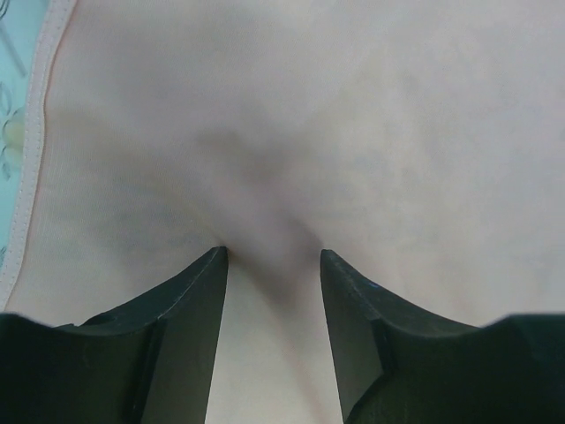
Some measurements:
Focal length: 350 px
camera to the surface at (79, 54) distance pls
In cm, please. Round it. 12 centimeters
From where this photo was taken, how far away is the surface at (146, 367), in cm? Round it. 6 centimeters
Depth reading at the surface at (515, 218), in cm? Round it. 16 centimeters
